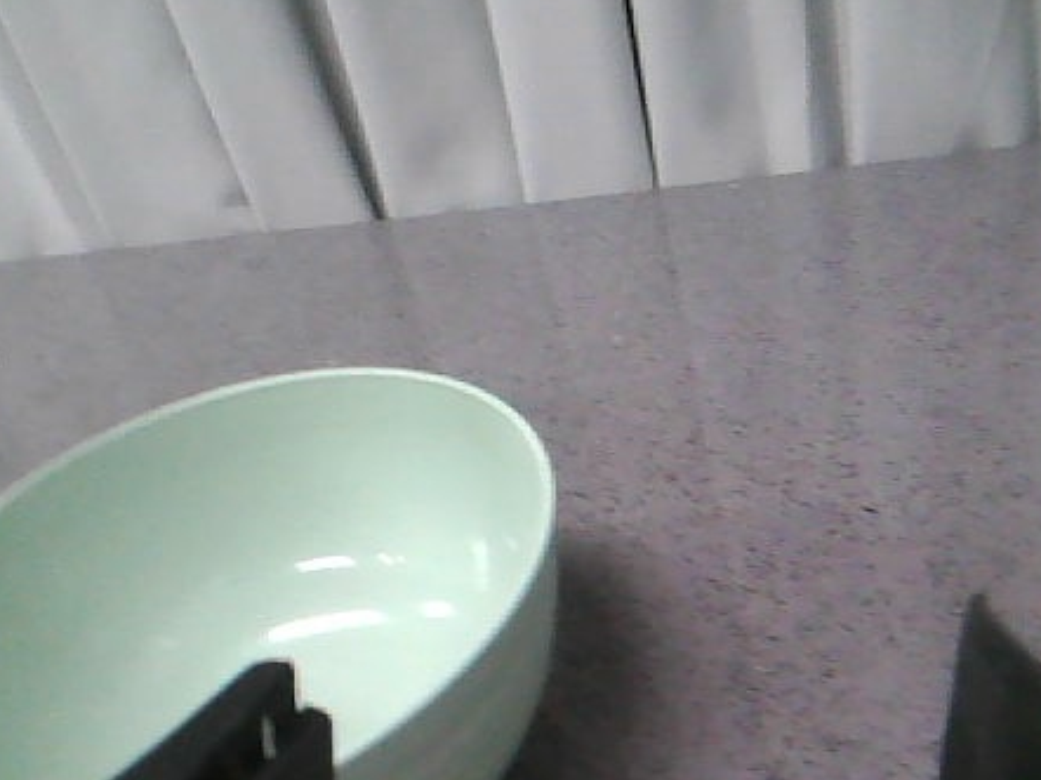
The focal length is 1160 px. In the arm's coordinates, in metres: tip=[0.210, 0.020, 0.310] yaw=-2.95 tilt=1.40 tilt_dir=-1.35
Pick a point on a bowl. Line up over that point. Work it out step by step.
Bowl: at (345, 524)
Where the gripper would land: below the image
Gap right in the image ~ -0.133 m
Gap up in the image ~ 0.266 m
Image right, in the arm's axes = (cos(yaw), sin(yaw)) = (cos(-2.95), sin(-2.95)) = (-0.982, -0.190)
Image up, in the arm's axes = (-sin(yaw), cos(yaw)) = (0.190, -0.982)
Move = gap right * image right + gap up * image up = -0.133 * (-0.982, -0.190) + 0.266 * (0.190, -0.982) = (0.181, -0.236) m
Goal = tip + move = (0.210, 0.020) + (0.181, -0.236) = (0.391, -0.216) m
Distance to move = sqrt(0.181**2 + (-0.236)**2) = 0.297 m
Already lined up (within 0.02 m)? 0.297 >= 0.02, so no
